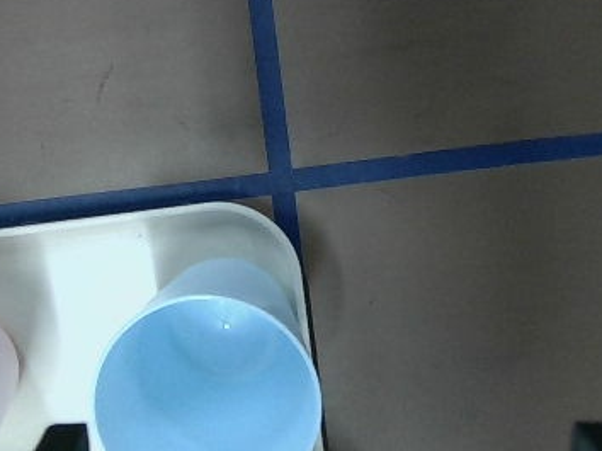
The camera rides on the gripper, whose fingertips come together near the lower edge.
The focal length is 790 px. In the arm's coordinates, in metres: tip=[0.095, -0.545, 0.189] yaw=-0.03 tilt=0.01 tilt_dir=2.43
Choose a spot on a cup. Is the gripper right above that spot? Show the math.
Cup: pixel (206, 388)
Going straight down, the gripper lands at: (311, 242)
Error right in the picture ~ -0.046 m
Error up in the picture ~ -0.059 m
Picture right, in the arm's axes = (cos(yaw), sin(yaw)) = (cos(-0.03), sin(-0.03)) = (1.000, -0.030)
Picture up, in the arm's axes = (-sin(yaw), cos(yaw)) = (0.030, 1.000)
Move = error right * picture right + error up * picture up = -0.046 * (1.000, -0.030) + (-0.059) * (0.030, 1.000) = (-0.048, -0.058) m
Target = tip + move = (0.095, -0.545) + (-0.048, -0.058) = (0.047, -0.603) m
Distance to move = sqrt((-0.048)**2 + (-0.058)**2) = 0.075 m
Lined up (within 0.02 m)? 0.075 >= 0.02, so no
